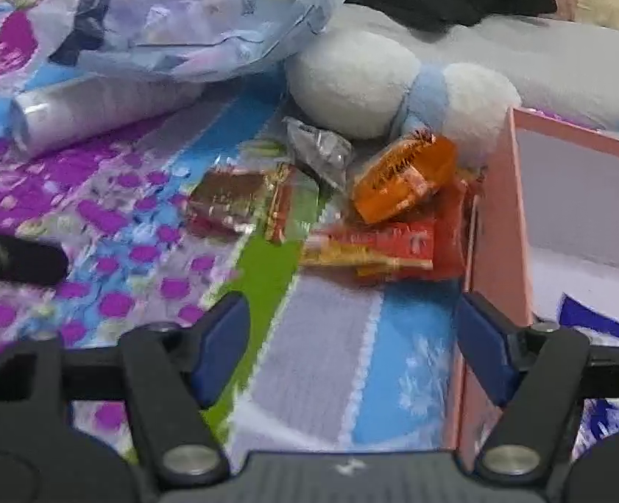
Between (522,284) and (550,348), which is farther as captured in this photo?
(522,284)

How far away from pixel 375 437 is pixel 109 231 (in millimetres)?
232

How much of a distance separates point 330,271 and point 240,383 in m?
0.118

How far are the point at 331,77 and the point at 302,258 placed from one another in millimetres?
175

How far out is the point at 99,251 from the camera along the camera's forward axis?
364 millimetres

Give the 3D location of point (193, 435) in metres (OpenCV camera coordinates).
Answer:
(-0.015, 0.024, 0.066)

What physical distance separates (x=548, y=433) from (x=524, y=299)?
15.8 cm

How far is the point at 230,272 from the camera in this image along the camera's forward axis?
375mm

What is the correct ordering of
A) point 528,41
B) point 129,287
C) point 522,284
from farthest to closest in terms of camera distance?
point 528,41, point 129,287, point 522,284

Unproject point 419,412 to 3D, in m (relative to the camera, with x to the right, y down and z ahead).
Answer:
(0.061, 0.094, 0.304)

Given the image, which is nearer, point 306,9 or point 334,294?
point 334,294

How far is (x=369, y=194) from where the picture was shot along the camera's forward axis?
398 mm

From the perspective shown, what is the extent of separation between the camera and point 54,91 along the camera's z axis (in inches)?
16.91

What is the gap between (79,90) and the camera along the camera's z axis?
0.442 m

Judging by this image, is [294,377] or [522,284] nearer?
[522,284]

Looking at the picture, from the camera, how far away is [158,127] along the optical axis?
50.3cm

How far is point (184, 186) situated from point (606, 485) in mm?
419

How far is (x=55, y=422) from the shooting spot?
0.064 m

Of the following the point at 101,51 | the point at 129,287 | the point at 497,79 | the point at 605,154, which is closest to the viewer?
the point at 129,287

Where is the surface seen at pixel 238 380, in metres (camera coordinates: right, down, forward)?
(-0.040, 0.073, 0.302)

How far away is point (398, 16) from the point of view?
0.726m

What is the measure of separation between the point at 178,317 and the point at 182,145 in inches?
8.04

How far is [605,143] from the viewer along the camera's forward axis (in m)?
0.372
